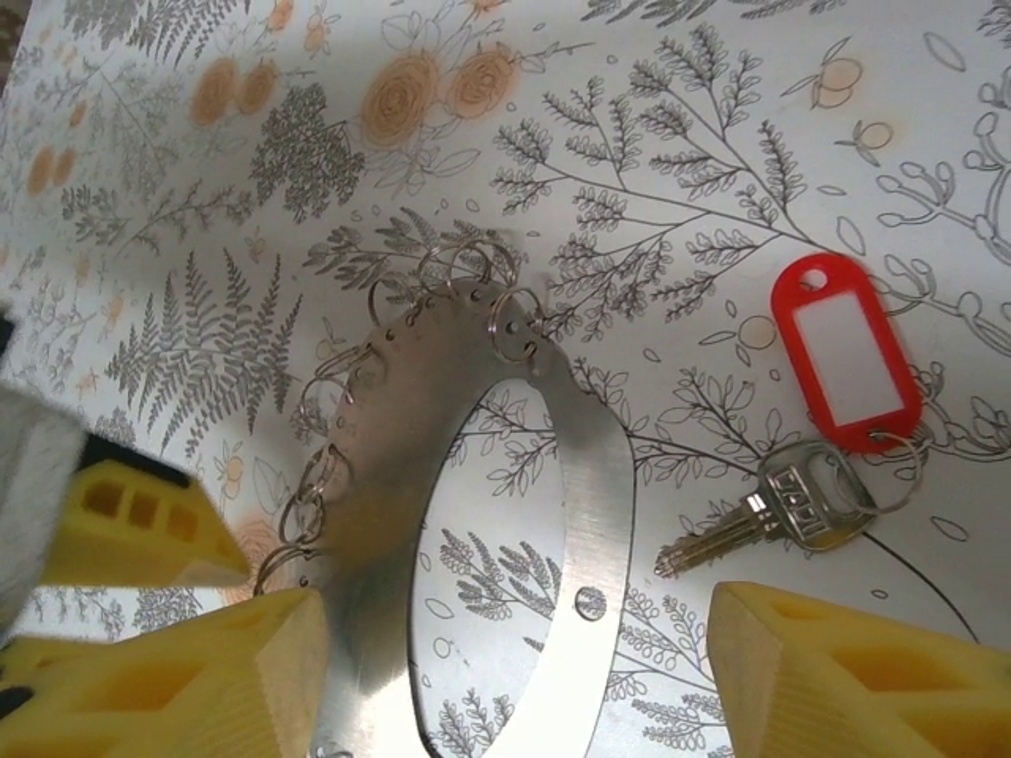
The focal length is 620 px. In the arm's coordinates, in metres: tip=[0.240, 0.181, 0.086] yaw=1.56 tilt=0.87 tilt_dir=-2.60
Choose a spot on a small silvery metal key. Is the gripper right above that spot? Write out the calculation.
Small silvery metal key: at (774, 514)
Where the gripper would land: (674, 585)
Offset right in the image ~ 0.026 m
Offset up in the image ~ 0.015 m
Image right, in the arm's axes = (cos(yaw), sin(yaw)) = (cos(1.56), sin(1.56)) = (0.011, 1.000)
Image up, in the arm's axes = (-sin(yaw), cos(yaw)) = (-1.000, 0.011)
Move = offset right * image right + offset up * image up = 0.026 * (0.011, 1.000) + 0.015 * (-1.000, 0.011) = (-0.015, 0.026) m
Goal = tip + move = (0.240, 0.181) + (-0.015, 0.026) = (0.225, 0.207) m
Distance to move = sqrt((-0.015)**2 + 0.026**2) = 0.030 m
Lined up (within 0.02 m)? 0.030 >= 0.02, so no
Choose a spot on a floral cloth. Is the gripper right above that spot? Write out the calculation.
Floral cloth: at (711, 127)
Where the gripper would land: (674, 585)
Offset right in the image ~ 0.024 m
Offset up in the image ~ 0.122 m
Image right, in the arm's axes = (cos(yaw), sin(yaw)) = (cos(1.56), sin(1.56)) = (0.011, 1.000)
Image up, in the arm's axes = (-sin(yaw), cos(yaw)) = (-1.000, 0.011)
Move = offset right * image right + offset up * image up = 0.024 * (0.011, 1.000) + 0.122 * (-1.000, 0.011) = (-0.122, 0.025) m
Goal = tip + move = (0.240, 0.181) + (-0.122, 0.025) = (0.118, 0.206) m
Distance to move = sqrt((-0.122)**2 + 0.025**2) = 0.125 m
Lined up (within 0.02 m)? 0.125 >= 0.02, so no
